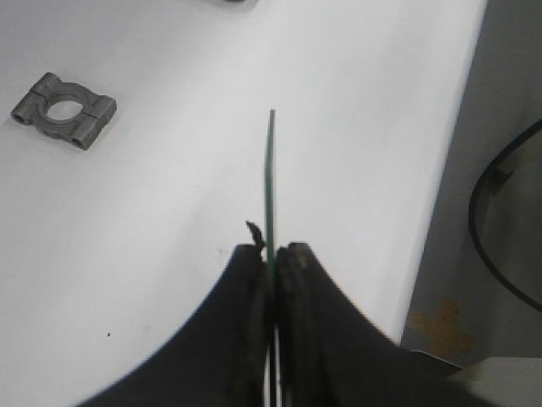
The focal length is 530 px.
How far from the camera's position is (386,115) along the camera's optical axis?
383mm

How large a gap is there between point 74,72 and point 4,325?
6.84 inches

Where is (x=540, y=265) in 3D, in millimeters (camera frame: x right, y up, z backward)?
(593, -134, -1208)

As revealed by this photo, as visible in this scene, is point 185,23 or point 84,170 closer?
point 84,170

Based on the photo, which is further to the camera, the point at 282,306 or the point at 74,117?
the point at 74,117

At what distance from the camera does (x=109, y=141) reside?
1.128 feet

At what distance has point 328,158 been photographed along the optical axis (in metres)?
0.359

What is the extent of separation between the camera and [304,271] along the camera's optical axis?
109mm

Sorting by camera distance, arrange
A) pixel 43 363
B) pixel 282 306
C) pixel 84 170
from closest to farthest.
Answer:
pixel 282 306
pixel 43 363
pixel 84 170

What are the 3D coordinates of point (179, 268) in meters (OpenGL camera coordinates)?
(-0.052, -0.037, -0.310)

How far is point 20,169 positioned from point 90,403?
0.980 feet

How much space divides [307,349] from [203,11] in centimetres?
37.4

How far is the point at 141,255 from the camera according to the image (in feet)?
1.020

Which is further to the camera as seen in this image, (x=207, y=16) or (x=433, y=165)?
(x=207, y=16)

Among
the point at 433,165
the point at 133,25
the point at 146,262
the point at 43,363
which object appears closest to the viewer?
the point at 43,363

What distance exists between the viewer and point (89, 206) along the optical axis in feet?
1.053

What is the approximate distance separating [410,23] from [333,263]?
0.229 m

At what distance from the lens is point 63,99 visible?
349mm

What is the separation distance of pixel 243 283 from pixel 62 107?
0.287 meters

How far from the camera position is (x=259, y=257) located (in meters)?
0.119

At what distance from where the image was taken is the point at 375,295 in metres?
0.316

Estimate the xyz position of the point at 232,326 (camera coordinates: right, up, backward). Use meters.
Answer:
(-0.006, -0.019, -0.086)
